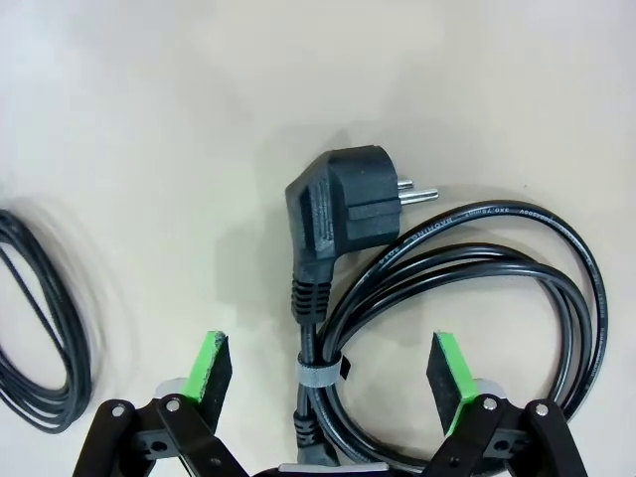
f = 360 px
[request] What's the camera's distance to the spot at pixel 383,262?
1) 0.140 m 2) 0.034 m 3) 0.069 m 4) 0.286 m
[reply] 1
[request] Tell me if the spot at pixel 387,334 is farther away than the spot at pixel 500,123.
1) No 2) Yes
[reply] 2
[request] Depth of the spot at pixel 415,113 from the viewer?
1) 0.066 m 2) 0.134 m
[reply] 2
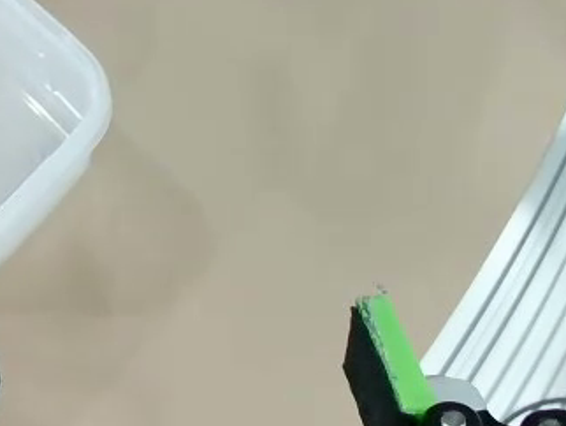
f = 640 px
[request] What's the camera's distance to the spot at pixel 248,74?
1) 0.250 m 2) 0.126 m 3) 0.496 m 4) 0.983 m
[reply] 3
[request] Tell me if the spot at pixel 69,409 is farther away than the spot at pixel 420,273.
1) No 2) Yes
[reply] 1
[request] Depth of the spot at pixel 87,224 from the viewer?
1) 0.931 m 2) 0.639 m 3) 0.438 m
[reply] 3
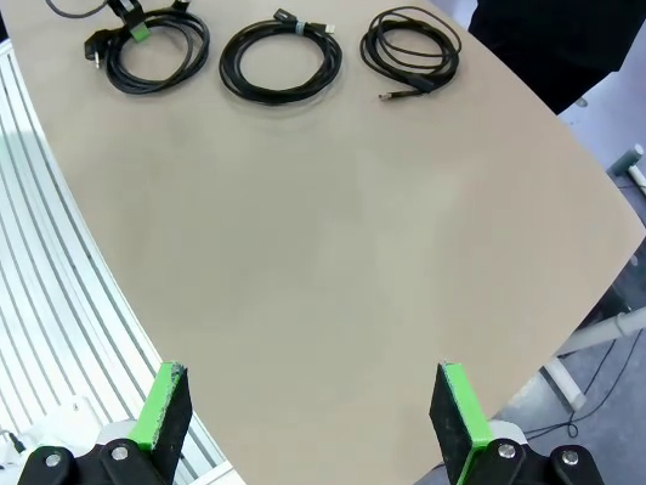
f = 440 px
[request] What's the camera's distance to the spot at pixel 414,6?
1) 0.391 m 2) 0.605 m
[reply] 2
[request] Depth of the spot at pixel 335,9 from the viewer?
1) 0.887 m 2) 0.593 m
[reply] 2
